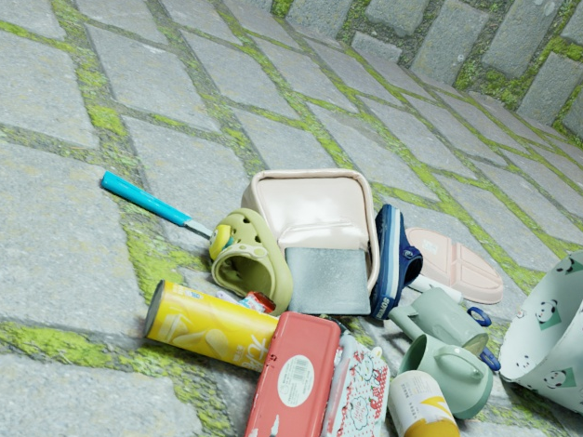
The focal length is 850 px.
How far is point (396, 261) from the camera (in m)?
1.289
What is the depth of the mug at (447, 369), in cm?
110.8
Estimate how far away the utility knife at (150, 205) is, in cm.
124.9
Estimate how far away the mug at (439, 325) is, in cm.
124.0
